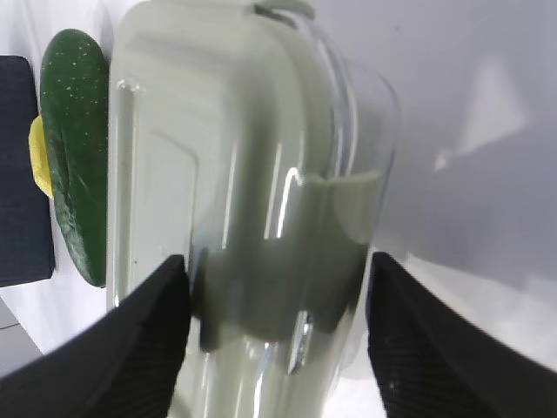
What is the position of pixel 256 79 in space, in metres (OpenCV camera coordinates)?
(-0.005, -0.025, 0.092)

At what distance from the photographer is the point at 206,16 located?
10.7cm

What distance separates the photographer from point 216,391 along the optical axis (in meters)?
0.117

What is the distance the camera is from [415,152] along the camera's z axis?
0.418ft

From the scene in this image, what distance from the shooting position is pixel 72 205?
0.909ft

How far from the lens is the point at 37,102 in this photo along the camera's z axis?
43.5 centimetres

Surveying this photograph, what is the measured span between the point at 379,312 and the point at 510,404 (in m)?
0.047

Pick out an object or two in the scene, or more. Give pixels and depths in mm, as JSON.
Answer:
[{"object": "lunch box", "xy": [253, 192], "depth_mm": 95}]

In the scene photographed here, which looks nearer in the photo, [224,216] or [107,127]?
[224,216]

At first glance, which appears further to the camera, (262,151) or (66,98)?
(66,98)

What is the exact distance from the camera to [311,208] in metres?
0.091

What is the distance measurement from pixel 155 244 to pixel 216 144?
53 mm

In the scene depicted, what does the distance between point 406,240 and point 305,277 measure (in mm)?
50

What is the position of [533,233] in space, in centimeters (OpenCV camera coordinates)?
(6.2, 1.0, 10.5)

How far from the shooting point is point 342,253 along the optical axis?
0.100m

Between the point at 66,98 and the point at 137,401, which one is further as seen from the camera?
the point at 66,98

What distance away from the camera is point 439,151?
12.2 centimetres

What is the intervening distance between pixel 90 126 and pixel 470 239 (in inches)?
9.33
